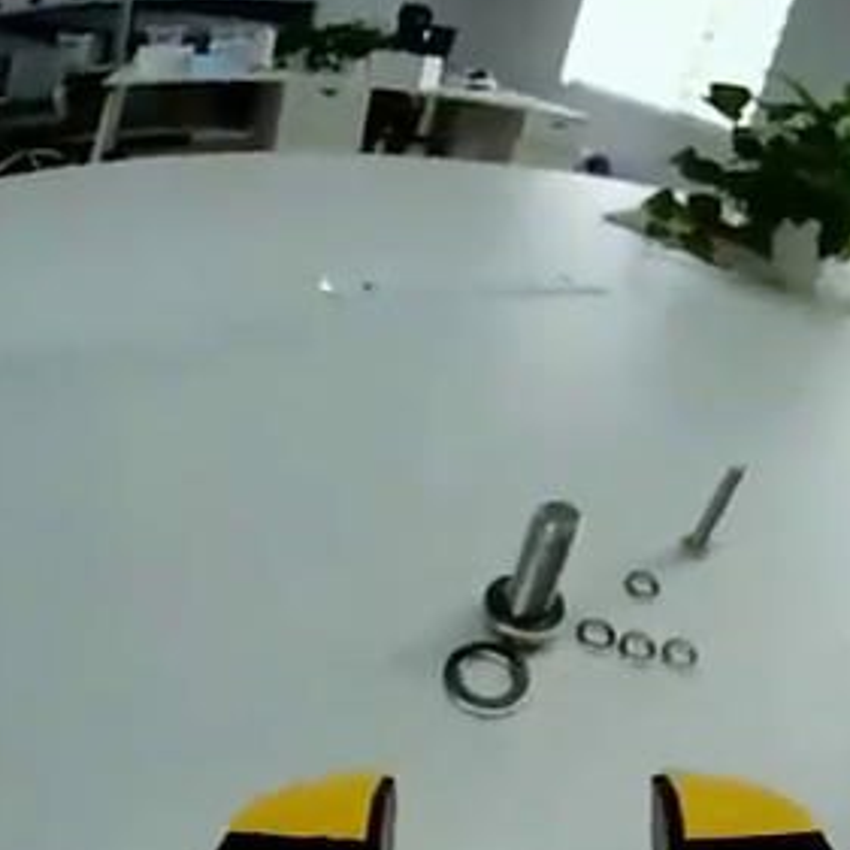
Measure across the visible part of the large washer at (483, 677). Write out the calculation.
Physical size ≈ 3.5 cm
Endpoints: (443, 677), (527, 677)
Apparent size = 527 − 443 = 84 px
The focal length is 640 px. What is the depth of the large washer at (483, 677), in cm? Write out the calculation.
Distance from the camera = focal length × physical size / apparent size = 640 × 3.5 / 84 = 26.7 cm
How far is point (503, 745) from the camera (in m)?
0.230
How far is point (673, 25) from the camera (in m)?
2.802
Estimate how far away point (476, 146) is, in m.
3.207
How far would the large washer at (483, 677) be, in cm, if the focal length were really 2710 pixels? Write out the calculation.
Distance from the camera = focal length × physical size / apparent size = 2710 × 3.5 / 84 = 112.9 cm
